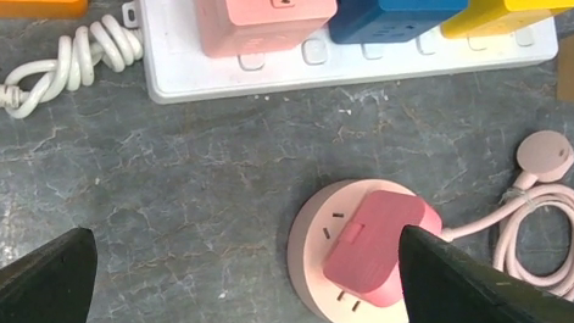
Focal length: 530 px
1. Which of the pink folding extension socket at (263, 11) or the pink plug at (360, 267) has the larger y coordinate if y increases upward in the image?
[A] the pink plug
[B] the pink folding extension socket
[B] the pink folding extension socket
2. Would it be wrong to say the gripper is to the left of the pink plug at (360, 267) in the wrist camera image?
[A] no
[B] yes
[A] no
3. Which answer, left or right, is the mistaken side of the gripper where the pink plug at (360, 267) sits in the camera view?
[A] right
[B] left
[B] left
